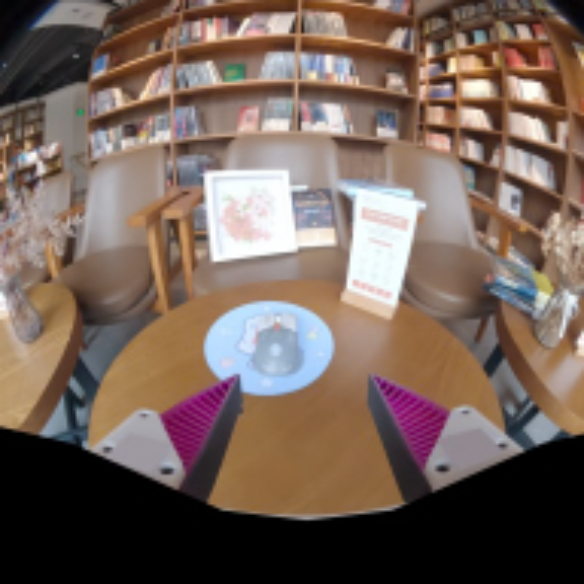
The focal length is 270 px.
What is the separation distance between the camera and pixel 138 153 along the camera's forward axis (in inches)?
35.48

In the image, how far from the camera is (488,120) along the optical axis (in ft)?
5.304

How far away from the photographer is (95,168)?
86.4cm

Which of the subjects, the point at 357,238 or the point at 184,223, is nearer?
the point at 357,238

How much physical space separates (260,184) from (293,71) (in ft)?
3.871

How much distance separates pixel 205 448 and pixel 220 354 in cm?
31.0

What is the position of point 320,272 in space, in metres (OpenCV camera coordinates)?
(0.084, -0.058, 0.776)

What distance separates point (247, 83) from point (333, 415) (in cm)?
187.4

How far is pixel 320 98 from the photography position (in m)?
1.627

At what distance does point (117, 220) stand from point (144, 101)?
116.8 cm

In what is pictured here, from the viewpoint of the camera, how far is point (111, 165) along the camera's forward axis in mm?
882

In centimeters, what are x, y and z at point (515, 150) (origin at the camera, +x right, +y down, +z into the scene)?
(186.1, -116.7, 135.4)

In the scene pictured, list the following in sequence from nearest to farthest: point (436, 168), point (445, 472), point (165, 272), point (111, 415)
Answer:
point (445, 472)
point (111, 415)
point (165, 272)
point (436, 168)

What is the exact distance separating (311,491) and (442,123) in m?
3.622

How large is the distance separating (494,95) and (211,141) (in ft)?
8.618

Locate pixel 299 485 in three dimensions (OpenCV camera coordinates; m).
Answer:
(0.005, 0.209, 0.230)

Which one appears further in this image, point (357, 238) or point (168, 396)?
point (357, 238)

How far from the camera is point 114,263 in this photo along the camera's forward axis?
837mm

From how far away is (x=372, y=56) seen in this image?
135.4 centimetres

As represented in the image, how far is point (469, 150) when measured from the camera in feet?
6.619

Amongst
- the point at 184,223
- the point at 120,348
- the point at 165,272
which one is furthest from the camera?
the point at 120,348

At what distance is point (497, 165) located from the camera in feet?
5.454

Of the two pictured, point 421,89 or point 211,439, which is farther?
point 421,89
